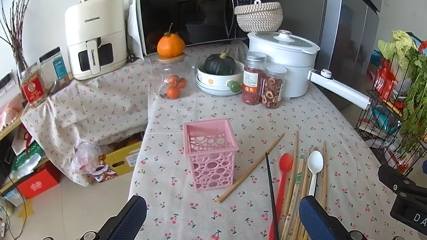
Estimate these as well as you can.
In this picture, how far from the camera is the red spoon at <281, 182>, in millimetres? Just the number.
327
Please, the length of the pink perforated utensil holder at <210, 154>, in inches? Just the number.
4.8
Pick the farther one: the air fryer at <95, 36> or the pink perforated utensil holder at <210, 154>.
air fryer
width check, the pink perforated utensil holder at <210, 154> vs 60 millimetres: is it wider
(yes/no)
Yes.
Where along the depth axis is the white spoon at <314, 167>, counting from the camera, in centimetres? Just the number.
34.2
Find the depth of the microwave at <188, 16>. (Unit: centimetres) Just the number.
51.4
